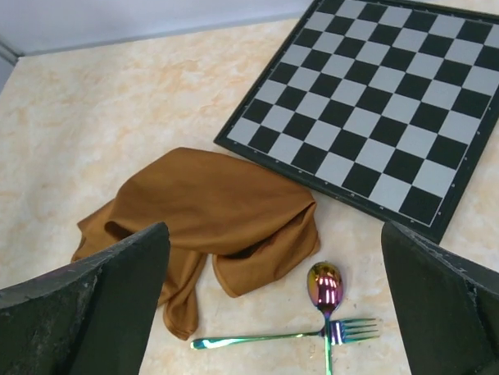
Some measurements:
Q1. Mirror the photo across its vertical centre line. From the spoon near <324, 280>, which way is the shiny teal utensil handle near <203, 342> now, left or right?
A1. right

Q2. If I poke the right side of the spoon near <324, 280>, as seen in the image, does it move closer to the shiny teal utensil handle near <203, 342>?
A2. yes

